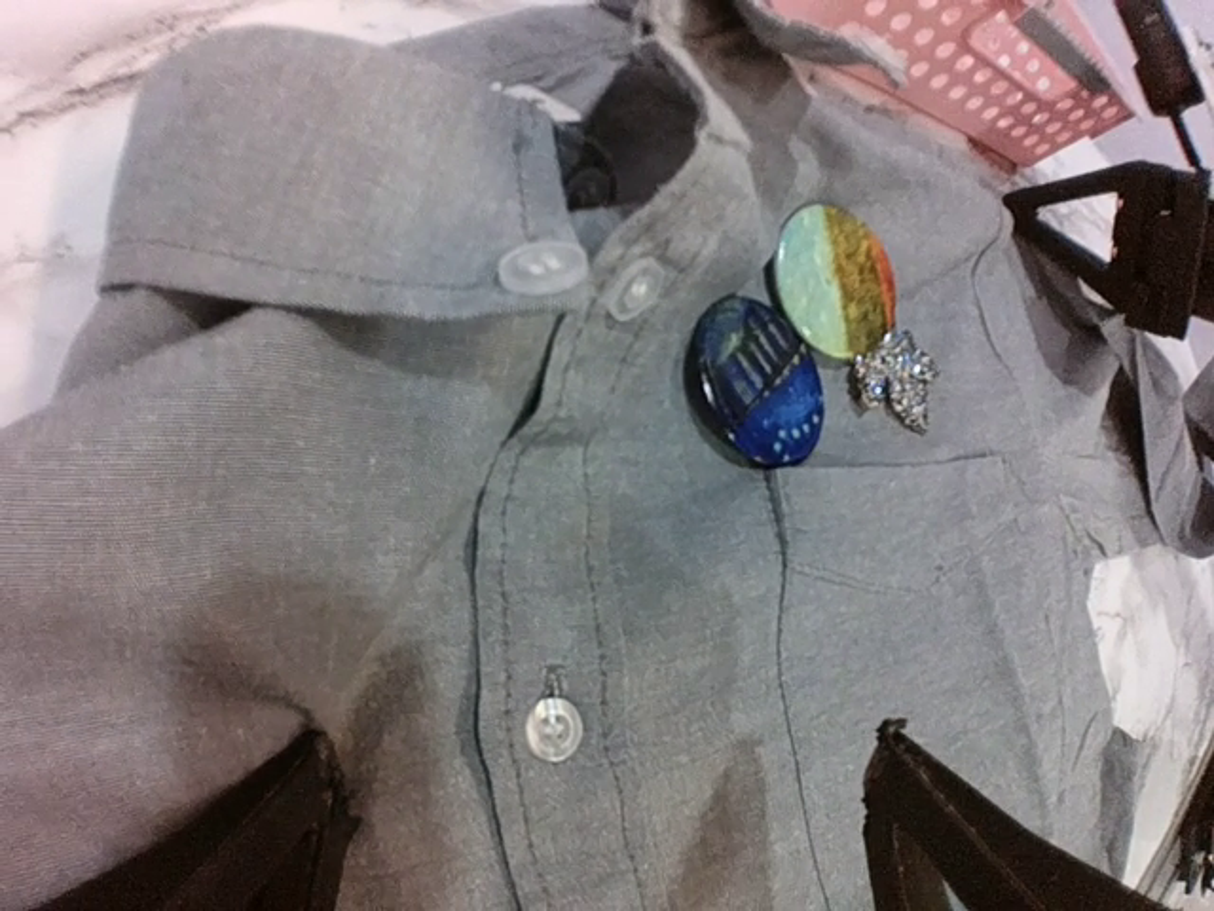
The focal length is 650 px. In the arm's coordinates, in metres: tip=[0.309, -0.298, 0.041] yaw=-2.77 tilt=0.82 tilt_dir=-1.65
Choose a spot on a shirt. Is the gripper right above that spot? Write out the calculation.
Shirt: at (372, 494)
Where the gripper would land: (567, 763)
Gap right in the picture ≈ -0.037 m
Gap up in the picture ≈ 0.043 m
Picture right, in the arm's axes = (cos(yaw), sin(yaw)) = (cos(-2.77), sin(-2.77)) = (-0.932, -0.363)
Picture up, in the arm's axes = (-sin(yaw), cos(yaw)) = (0.363, -0.932)
Move = gap right × picture right + gap up × picture up = -0.037 × (-0.932, -0.363) + 0.043 × (0.363, -0.932) = (0.050, -0.027) m
New position = tip + move = (0.309, -0.298) + (0.050, -0.027) = (0.359, -0.325) m
Distance to move = √(0.050² + (-0.027)²) = 0.057 m
Lined up (within 0.02 m)? 0.057 ≥ 0.02, so no
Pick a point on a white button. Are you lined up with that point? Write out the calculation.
White button: at (554, 722)
Where the gripper would land: (567, 763)
Gap right in the picture ≈ -0.002 m
Gap up in the picture ≈ 0.008 m
Picture right, in the arm's axes = (cos(yaw), sin(yaw)) = (cos(-2.77), sin(-2.77)) = (-0.932, -0.363)
Picture up, in the arm's axes = (-sin(yaw), cos(yaw)) = (0.363, -0.932)
Move = gap right × picture right + gap up × picture up = -0.002 × (-0.932, -0.363) + 0.008 × (0.363, -0.932) = (0.005, -0.007) m
New position = tip + move = (0.309, -0.298) + (0.005, -0.007) = (0.314, -0.305) m
Distance to move = √(0.005² + (-0.007)²) = 0.009 m
Lined up (within 0.02 m)? 0.009 < 0.02, so yes
